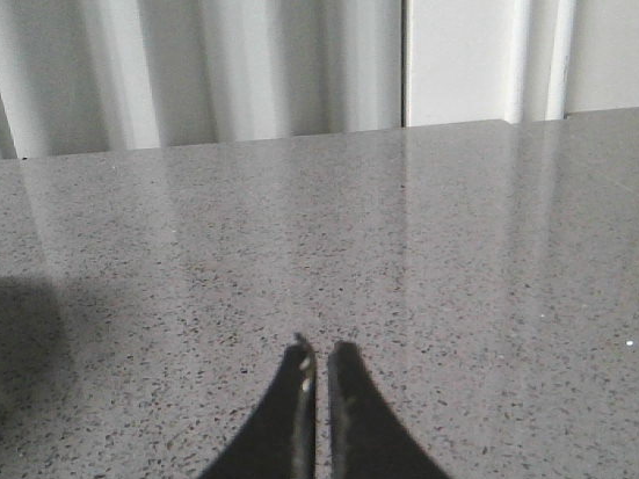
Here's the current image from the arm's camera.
- Which would the camera see as farther away: point x=319, y=259 or point x=320, y=172?
A) point x=319, y=259
B) point x=320, y=172
- B
- Next: point x=539, y=84 or point x=289, y=232, which is closer to the camera?
A) point x=539, y=84
B) point x=289, y=232
- B
- Checking: how far is point x=174, y=87 from my camera right now?
A) 29.6 cm
B) 63.6 cm
- B
